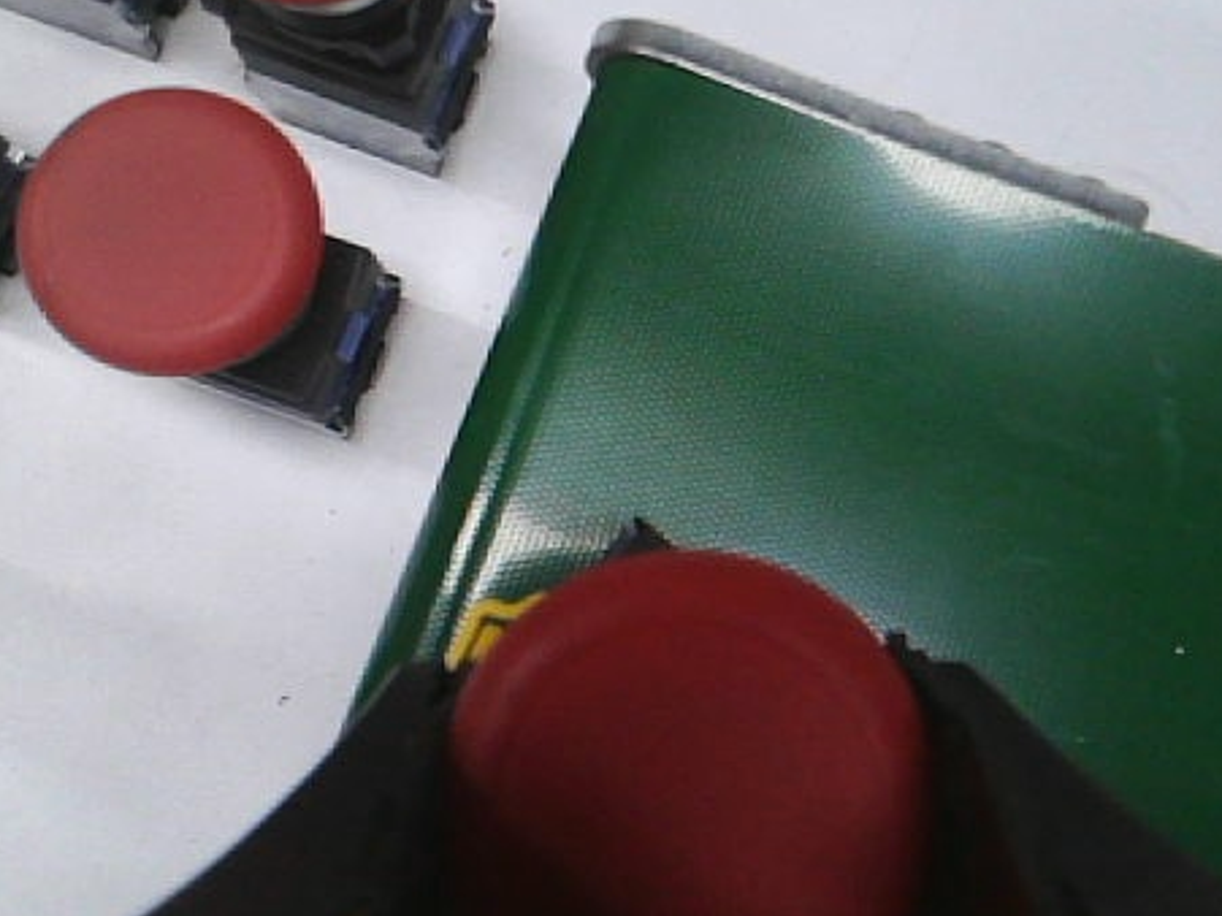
Operator: Camera-frame coordinates of the red button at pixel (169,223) (x right, y down, z forward), in centimeters?
Robot: (-6.5, -2.9, 17.1)
